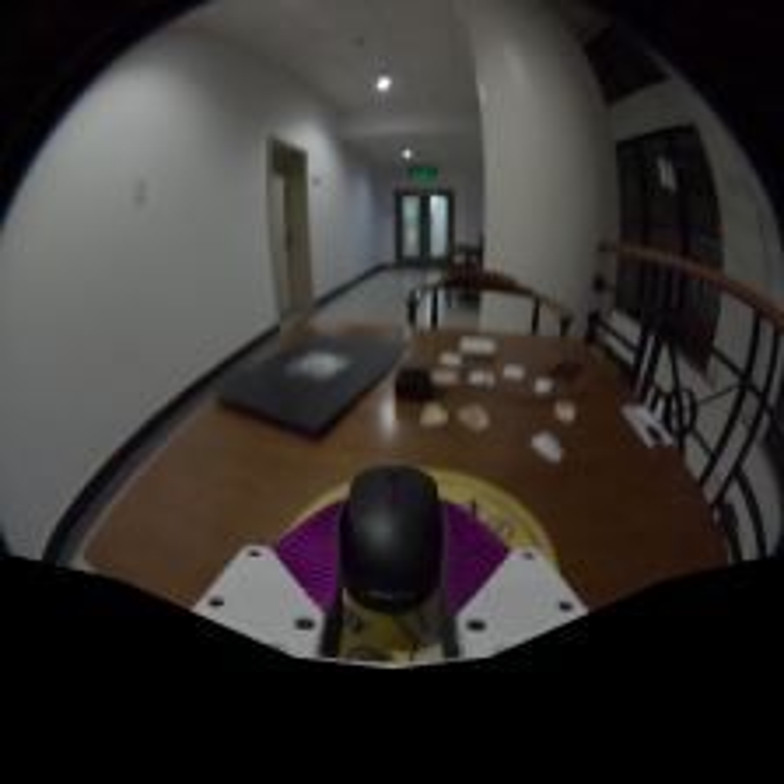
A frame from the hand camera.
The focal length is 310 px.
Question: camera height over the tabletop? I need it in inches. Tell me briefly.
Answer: It's 8.6 inches up.

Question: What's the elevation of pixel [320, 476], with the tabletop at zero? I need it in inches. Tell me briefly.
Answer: It's 0.0 inches up.

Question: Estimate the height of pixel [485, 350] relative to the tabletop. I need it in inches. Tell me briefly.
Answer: It's 0.6 inches up.

